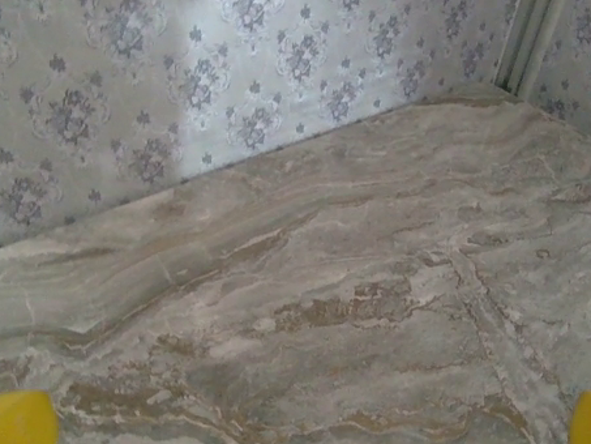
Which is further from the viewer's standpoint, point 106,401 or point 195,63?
point 195,63

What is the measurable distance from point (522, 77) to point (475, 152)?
235 mm

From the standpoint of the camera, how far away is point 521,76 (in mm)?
740

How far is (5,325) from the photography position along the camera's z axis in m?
0.387

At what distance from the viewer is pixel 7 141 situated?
1.336 feet

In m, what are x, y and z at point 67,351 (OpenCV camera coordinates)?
(-0.166, 0.095, 0.373)

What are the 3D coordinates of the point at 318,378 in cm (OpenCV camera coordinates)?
(1.7, 11.2, 36.6)

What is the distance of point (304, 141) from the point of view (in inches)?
23.30

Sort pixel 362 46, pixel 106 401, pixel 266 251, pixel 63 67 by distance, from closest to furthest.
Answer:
1. pixel 106 401
2. pixel 63 67
3. pixel 266 251
4. pixel 362 46

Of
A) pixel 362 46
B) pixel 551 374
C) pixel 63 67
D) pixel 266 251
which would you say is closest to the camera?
pixel 551 374

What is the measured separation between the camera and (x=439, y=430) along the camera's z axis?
339 mm

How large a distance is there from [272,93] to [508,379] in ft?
1.140

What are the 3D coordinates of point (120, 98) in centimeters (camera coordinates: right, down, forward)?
(-15.0, -10.6, 44.2)

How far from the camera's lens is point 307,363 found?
374 mm

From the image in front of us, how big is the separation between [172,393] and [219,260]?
128 millimetres

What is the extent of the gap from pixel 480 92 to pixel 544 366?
439mm

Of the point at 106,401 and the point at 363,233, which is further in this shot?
the point at 363,233

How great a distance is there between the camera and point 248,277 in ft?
1.422

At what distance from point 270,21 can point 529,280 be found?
33.3 centimetres

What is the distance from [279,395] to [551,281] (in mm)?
261

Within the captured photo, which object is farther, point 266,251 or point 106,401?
point 266,251

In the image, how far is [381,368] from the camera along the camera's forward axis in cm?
37.3

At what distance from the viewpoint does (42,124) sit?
1.365ft
